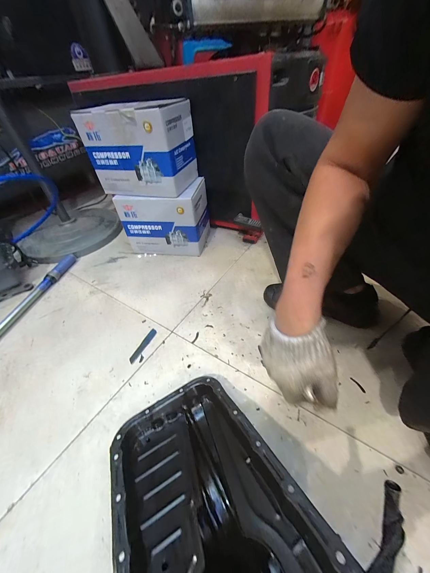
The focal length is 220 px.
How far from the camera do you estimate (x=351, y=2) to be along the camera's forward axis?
1098mm

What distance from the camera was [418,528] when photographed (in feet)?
1.001

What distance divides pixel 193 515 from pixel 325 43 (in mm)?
1894

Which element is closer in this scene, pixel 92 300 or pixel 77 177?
pixel 92 300

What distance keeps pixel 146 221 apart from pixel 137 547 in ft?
2.412

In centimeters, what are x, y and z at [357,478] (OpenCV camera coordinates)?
(22.8, 30.6, 34.4)

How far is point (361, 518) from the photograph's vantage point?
31.3cm

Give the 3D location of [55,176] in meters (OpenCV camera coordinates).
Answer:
(-0.866, -0.598, 1.170)

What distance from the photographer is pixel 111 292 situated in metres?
0.701

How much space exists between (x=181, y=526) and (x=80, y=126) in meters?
0.880

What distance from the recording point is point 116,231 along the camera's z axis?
0.963 m

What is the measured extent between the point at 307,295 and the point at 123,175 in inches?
25.77

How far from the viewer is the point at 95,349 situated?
557 millimetres

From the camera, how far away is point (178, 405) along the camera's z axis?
0.419m

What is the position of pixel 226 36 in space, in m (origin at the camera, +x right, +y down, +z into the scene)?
(0.033, -0.738, 0.634)

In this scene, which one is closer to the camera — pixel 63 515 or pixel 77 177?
pixel 63 515

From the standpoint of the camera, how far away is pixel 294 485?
24.8 cm

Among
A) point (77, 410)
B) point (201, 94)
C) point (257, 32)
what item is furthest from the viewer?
point (257, 32)

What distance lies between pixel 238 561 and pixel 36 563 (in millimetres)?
290

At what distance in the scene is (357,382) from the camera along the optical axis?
44.1 centimetres

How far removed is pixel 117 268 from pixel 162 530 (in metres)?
0.699

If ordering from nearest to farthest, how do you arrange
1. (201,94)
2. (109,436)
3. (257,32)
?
1. (109,436)
2. (201,94)
3. (257,32)
